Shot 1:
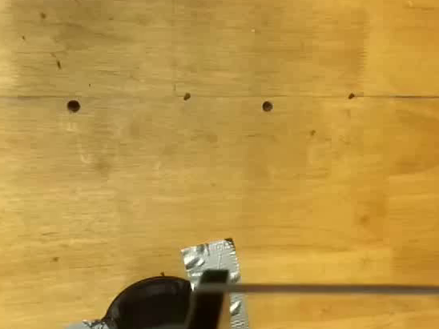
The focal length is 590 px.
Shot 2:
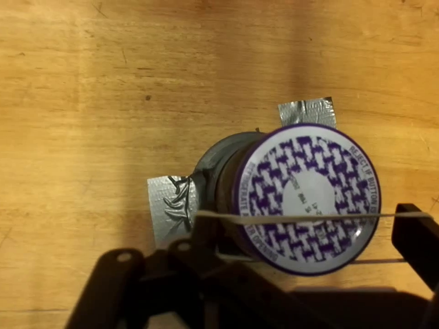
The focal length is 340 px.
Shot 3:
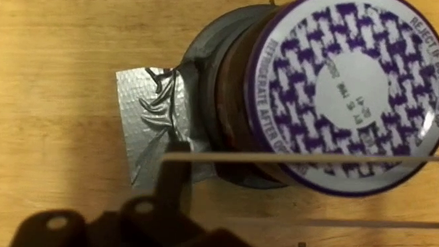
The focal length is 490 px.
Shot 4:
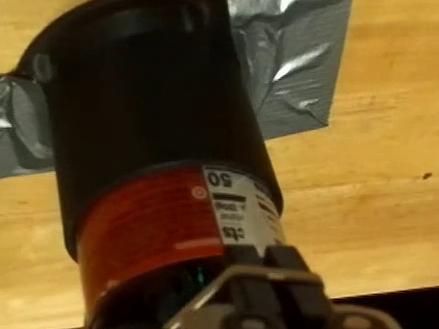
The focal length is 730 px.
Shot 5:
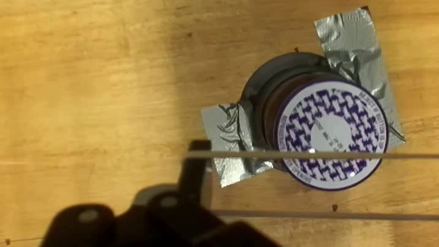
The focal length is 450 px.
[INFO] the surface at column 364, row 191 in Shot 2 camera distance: 5 in
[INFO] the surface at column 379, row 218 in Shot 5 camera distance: 15 in
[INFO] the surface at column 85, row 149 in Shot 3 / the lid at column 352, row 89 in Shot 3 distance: 7 in
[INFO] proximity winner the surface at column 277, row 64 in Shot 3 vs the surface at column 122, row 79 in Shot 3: the surface at column 277, row 64 in Shot 3
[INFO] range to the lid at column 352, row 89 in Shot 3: 5 in
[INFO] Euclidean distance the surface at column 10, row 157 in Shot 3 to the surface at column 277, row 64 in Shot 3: 7 in
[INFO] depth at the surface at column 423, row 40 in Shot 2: 11 in
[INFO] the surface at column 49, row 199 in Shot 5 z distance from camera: 16 in
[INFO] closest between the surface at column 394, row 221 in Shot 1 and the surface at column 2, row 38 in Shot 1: the surface at column 2, row 38 in Shot 1
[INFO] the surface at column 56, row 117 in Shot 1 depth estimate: 19 in
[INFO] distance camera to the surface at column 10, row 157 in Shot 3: 11 in
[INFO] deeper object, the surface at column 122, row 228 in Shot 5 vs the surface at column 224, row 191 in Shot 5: the surface at column 224, row 191 in Shot 5
